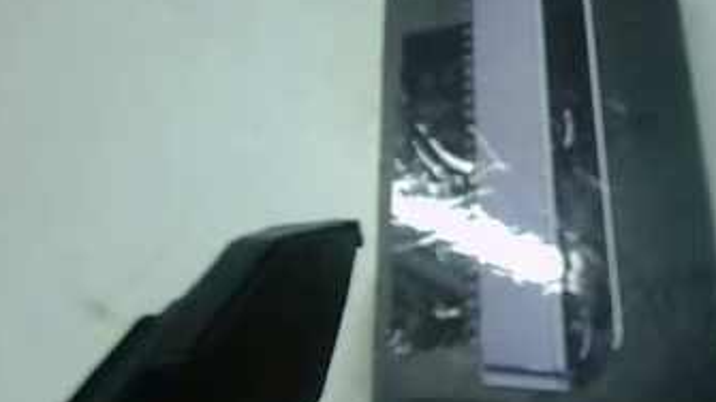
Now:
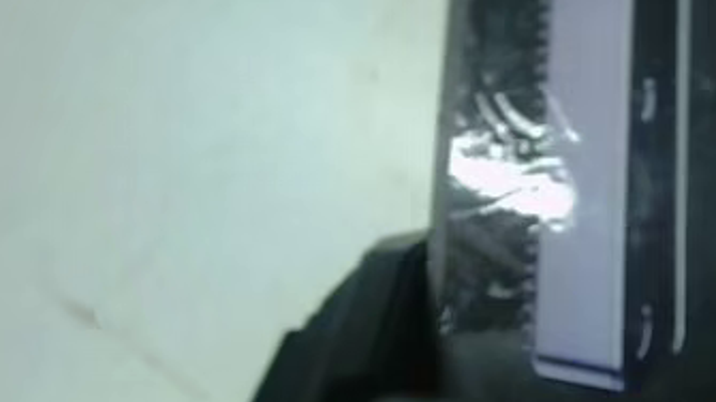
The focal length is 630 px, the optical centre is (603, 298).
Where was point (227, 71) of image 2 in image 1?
[246, 109]
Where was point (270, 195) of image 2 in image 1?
[268, 209]
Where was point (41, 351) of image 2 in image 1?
[57, 342]
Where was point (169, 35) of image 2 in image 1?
[203, 82]
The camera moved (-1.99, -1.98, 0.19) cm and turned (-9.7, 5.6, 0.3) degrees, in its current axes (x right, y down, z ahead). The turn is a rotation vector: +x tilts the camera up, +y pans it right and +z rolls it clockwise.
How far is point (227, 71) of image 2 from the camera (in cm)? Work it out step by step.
Same point in image 1: (246, 109)
Lens distortion: small
With the camera's turn undone = (246, 109) rotated by (9.7, -5.6, -0.3) degrees = (128, -30)
Shift in y = -30 - 71 = -101 px
Pixels from centre = -30 - 298 = -328 px
Depth = (focal length × move down - pixels from centre × move ahead) / shift = (630 × (-1.98) - (-328) × 0.19) / (-101) = (-1247.4 - (-62.32)) / (-101) = -1185.08 / (-101) = 11.7 cm
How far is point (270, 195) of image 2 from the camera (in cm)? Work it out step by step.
Same point in image 1: (268, 209)
Lens distortion: small
With the camera's turn undone = (268, 209) rotated by (9.7, -5.6, -0.3) degrees = (167, 89)
Shift in y = 89 - 195 = -106 px
Pixels from centre = 89 - 298 = -209 px
Depth = (focal length × move down - pixels from centre × move ahead) / shift = (630 × (-1.98) - (-209) × 0.19) / (-106) = (-1247.4 - (-39.71)) / (-106) = -1207.69 / (-106) = 11.4 cm
